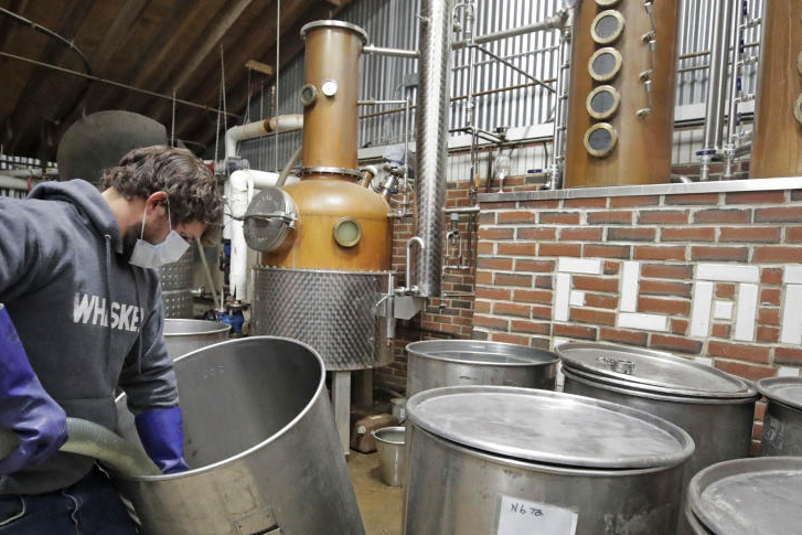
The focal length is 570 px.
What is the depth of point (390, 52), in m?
3.67
